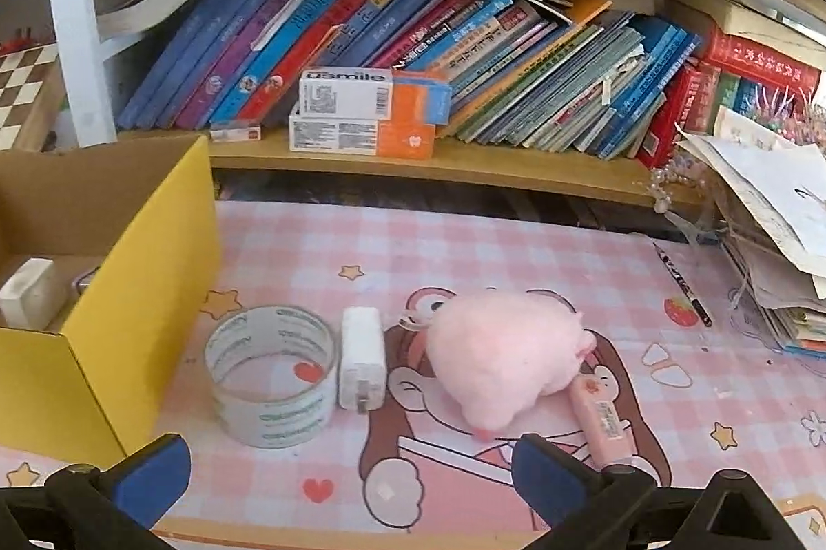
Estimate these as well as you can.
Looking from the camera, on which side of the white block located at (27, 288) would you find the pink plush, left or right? right
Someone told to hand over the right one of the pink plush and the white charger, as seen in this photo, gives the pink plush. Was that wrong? no
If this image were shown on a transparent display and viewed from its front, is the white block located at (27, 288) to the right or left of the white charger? left
